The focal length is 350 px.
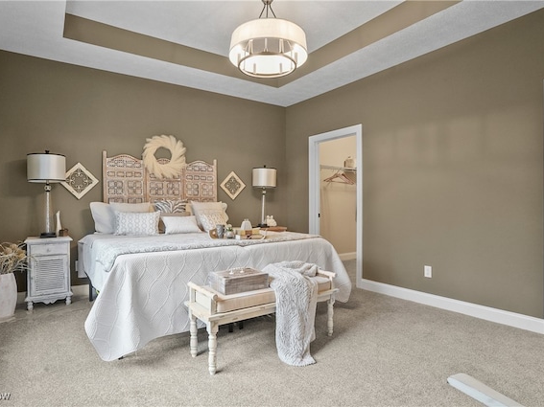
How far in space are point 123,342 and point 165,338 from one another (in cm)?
48

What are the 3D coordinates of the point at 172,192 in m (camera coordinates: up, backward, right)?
(0.15, -4.66, -1.34)

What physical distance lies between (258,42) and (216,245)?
6.09 ft

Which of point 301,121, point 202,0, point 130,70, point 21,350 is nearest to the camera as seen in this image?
point 21,350

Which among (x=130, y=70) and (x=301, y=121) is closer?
(x=130, y=70)

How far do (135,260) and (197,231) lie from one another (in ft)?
5.35

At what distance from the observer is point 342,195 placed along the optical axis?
21.8ft

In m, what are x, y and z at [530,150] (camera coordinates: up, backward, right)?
(0.45, -3.03, 2.19)

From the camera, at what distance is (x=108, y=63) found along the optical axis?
401 centimetres

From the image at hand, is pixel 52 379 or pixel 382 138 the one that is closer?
pixel 52 379

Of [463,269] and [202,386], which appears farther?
[463,269]

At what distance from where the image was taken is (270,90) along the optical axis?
501cm

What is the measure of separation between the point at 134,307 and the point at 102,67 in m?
3.13

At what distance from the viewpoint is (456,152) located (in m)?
3.53

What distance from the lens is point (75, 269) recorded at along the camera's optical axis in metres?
4.00

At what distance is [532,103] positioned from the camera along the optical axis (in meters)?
3.01

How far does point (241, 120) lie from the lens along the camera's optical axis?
537 cm

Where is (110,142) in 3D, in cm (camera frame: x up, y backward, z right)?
(76, -427, -199)

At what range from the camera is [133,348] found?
7.50 ft

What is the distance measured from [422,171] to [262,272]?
2.32 meters

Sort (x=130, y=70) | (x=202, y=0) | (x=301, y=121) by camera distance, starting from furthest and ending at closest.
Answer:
(x=301, y=121)
(x=130, y=70)
(x=202, y=0)

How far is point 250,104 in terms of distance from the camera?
215 inches

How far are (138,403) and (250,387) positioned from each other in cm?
62
